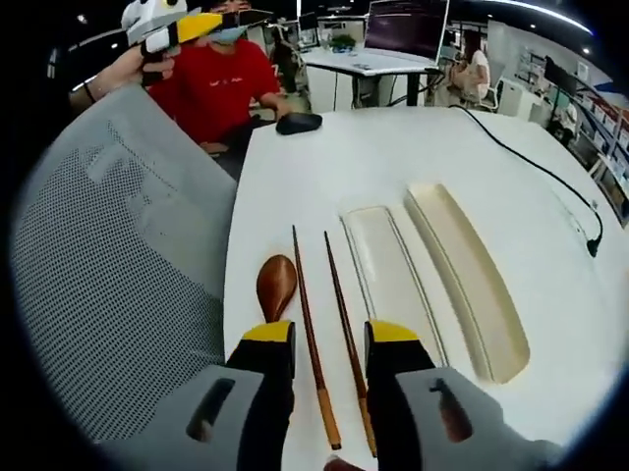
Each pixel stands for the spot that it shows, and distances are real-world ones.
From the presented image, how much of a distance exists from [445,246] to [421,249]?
27mm

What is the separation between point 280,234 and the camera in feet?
0.787

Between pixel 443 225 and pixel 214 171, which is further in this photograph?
pixel 214 171

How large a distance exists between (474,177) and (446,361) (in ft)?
0.905

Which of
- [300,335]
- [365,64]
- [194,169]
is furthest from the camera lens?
[365,64]

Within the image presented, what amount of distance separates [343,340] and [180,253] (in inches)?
7.40

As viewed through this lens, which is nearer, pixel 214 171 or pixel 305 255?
pixel 305 255

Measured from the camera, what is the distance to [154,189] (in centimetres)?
16.8

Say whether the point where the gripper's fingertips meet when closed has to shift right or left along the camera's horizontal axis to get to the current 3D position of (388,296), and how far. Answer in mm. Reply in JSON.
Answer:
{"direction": "right", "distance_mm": 47}

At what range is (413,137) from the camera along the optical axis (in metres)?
0.347

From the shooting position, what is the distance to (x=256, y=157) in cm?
36.3

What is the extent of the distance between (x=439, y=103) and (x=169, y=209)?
8.716 feet

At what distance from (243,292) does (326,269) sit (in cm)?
9.1

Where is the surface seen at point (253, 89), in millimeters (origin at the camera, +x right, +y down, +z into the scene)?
(-296, -576, 675)

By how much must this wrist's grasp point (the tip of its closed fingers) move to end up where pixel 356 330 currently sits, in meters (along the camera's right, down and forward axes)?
(0.016, 0.032, 0.036)

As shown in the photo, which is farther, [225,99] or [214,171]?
[225,99]

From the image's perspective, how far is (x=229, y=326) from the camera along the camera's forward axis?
175mm

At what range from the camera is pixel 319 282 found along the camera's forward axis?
0.197 meters

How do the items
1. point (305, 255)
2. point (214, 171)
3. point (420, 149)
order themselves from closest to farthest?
1. point (305, 255)
2. point (214, 171)
3. point (420, 149)

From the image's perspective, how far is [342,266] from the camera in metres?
0.205

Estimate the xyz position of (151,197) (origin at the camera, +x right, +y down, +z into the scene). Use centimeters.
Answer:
(-18.4, -3.4, 16.2)

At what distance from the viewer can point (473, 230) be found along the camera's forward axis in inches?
7.14

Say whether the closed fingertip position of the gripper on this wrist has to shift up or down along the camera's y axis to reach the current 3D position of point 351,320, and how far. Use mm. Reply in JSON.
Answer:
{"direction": "down", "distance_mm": 24}

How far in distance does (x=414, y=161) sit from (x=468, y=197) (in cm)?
10.5

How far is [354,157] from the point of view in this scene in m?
0.318

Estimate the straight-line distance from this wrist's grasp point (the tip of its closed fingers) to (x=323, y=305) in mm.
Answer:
57

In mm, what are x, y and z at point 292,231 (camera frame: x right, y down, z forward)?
(-38, 1, 240)
